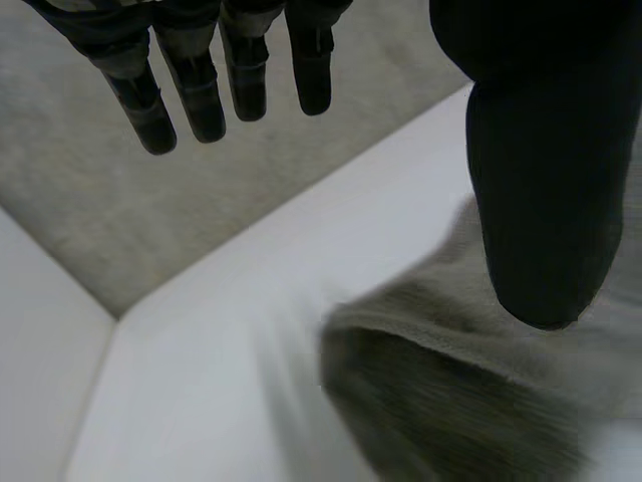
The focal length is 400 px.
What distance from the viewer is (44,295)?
0.49 meters

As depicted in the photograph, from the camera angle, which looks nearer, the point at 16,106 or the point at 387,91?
the point at 16,106

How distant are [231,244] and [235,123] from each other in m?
0.18

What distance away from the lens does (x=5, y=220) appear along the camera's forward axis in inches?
20.34

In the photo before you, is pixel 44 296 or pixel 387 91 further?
pixel 387 91

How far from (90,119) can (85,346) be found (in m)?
0.30

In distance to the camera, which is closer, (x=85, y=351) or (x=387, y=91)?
(x=85, y=351)

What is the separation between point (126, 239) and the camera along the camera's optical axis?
59.0 cm

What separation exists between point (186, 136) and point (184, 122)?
0.78 inches

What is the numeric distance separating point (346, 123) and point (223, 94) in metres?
0.19

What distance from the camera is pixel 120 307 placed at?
61.3 cm

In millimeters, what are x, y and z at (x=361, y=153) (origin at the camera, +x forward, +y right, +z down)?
(644, 65, -149)

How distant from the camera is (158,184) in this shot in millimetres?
578

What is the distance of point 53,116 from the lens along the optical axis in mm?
514

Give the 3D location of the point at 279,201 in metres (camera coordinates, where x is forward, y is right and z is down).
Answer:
(0.638, -0.069, -0.069)

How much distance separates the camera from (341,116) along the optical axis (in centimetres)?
62.3

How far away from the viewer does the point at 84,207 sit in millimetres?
560

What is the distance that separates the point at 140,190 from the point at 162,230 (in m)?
0.07

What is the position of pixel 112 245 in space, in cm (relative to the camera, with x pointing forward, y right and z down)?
(58.8, -31.4, 0.2)

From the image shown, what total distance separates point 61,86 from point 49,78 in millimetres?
15

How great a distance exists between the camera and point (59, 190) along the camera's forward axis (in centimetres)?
54.3
